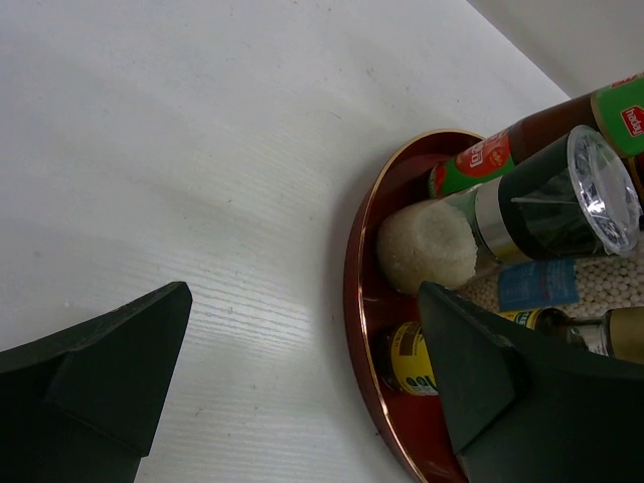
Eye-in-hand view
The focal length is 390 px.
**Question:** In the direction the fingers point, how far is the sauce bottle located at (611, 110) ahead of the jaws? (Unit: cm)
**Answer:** 10.0cm

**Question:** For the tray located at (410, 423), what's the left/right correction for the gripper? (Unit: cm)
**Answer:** 6.5cm right

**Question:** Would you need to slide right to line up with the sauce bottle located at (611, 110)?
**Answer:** yes

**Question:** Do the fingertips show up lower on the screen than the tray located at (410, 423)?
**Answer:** no

